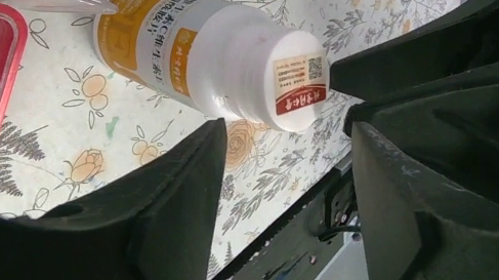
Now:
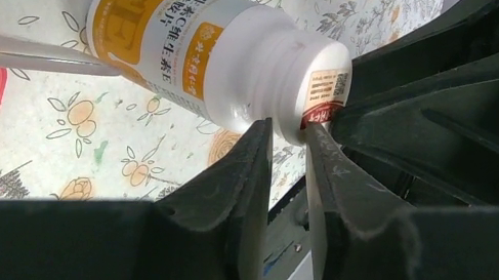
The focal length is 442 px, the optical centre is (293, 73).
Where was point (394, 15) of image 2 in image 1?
[405, 29]
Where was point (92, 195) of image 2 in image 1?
[103, 168]
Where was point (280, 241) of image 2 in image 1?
[293, 250]
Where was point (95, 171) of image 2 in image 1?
[107, 145]
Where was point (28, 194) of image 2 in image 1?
[44, 157]
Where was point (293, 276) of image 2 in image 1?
out of view
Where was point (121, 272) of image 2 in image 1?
on the gripper
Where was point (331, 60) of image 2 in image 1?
moved
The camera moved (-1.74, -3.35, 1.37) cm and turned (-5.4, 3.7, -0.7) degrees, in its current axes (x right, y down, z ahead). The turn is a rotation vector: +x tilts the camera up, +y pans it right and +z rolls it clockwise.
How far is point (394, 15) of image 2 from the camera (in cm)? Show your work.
Same point in image 1: (405, 29)
Lens distortion: small
With the camera's turn undone = (405, 29) rotated by (5.4, -3.7, 0.7) degrees = (377, -11)
Shift in y = -11 - 15 = -26 px
Pixels from centre = -11 - 73 = -84 px
Depth = (focal length · move down - pixels from centre · move ahead) / shift = (442 · (-3.35) - (-84) · 1.37) / (-26) = (-1480.7 - (-115.08)) / (-26) = -1365.62 / (-26) = 52.5 cm
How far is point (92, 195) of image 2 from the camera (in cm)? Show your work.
Same point in image 1: (103, 168)
Lens distortion: small
With the camera's turn undone = (103, 168) rotated by (5.4, -3.7, 0.7) degrees = (71, 125)
Shift in y = 125 - 195 = -70 px
Pixels from centre = 125 - 73 = 52 px
Depth = (focal length · move down - pixels from centre · move ahead) / shift = (442 · (-3.35) - 52 · 1.37) / (-70) = (-1480.7 - 71.24) / (-70) = -1551.94 / (-70) = 22.2 cm
